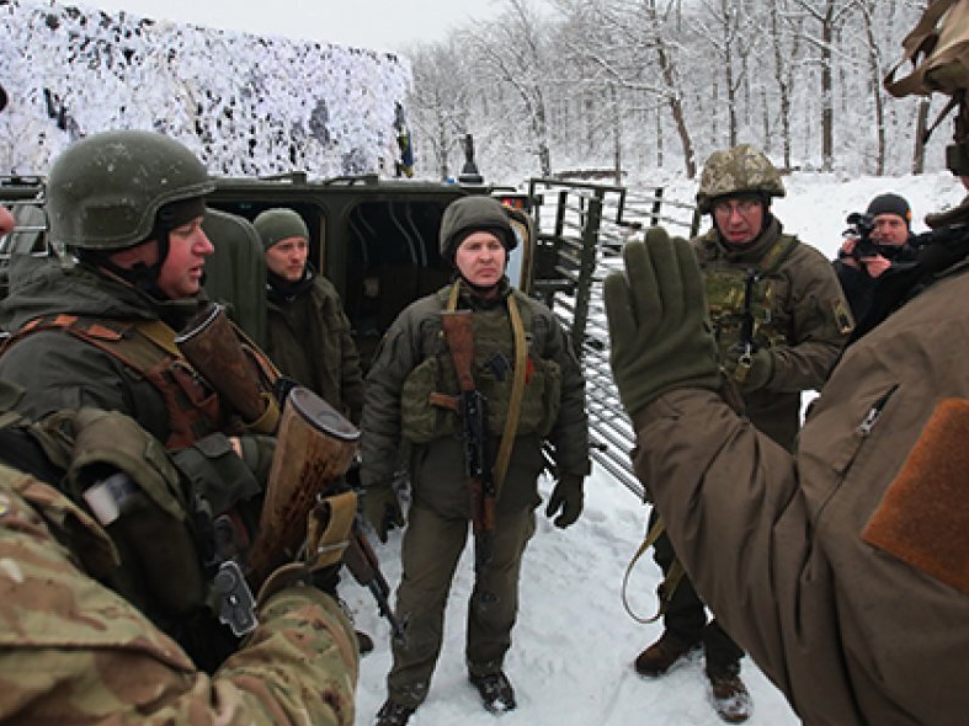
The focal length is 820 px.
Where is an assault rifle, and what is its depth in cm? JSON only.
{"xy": [294, 449], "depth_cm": 161.2}
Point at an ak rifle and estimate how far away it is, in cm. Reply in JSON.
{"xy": [473, 431], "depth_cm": 292.2}
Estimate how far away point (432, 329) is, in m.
2.981
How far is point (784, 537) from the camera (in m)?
1.278
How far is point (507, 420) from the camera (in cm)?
295.8
